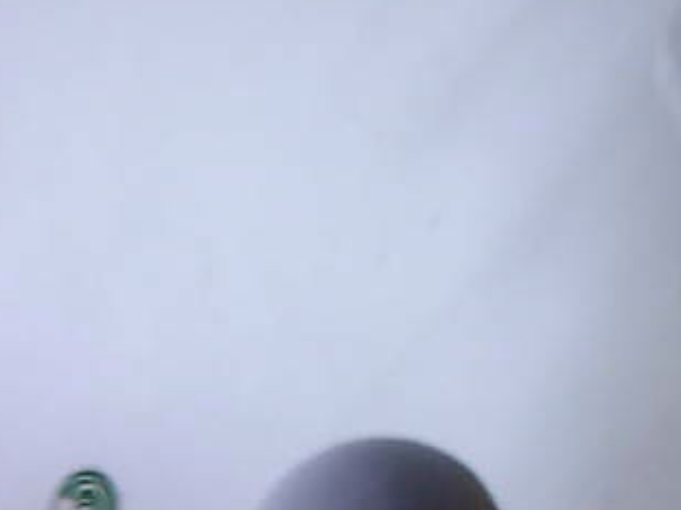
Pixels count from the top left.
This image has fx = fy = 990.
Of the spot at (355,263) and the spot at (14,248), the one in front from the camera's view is the spot at (355,263).
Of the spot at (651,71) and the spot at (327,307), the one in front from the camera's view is the spot at (651,71).
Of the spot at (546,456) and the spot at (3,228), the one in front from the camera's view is the spot at (546,456).
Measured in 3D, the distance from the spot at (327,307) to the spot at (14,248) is 9.3 cm.
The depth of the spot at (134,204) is 23.9 cm.
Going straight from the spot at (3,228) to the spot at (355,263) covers 10.4 cm.
